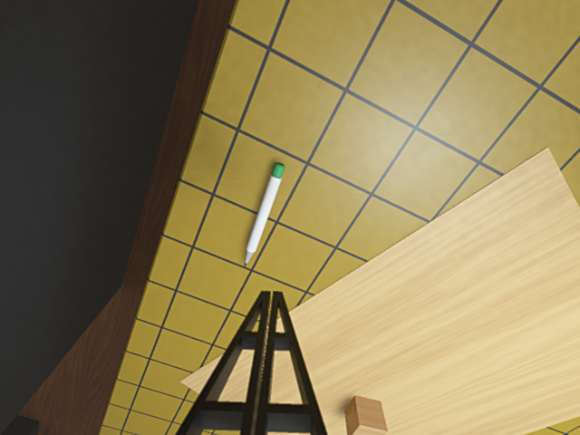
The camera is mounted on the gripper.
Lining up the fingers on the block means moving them nine centimetres right and twenty-three centimetres down.
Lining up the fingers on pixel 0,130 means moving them thirty-four centimetres left and four centimetres up.
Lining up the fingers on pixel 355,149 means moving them five centimetres right and five centimetres up.
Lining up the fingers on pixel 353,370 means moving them seven centimetres right and eighteen centimetres down.
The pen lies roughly nine centimetres from the fingertips.
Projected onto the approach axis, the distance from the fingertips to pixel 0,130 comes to twenty-four centimetres.
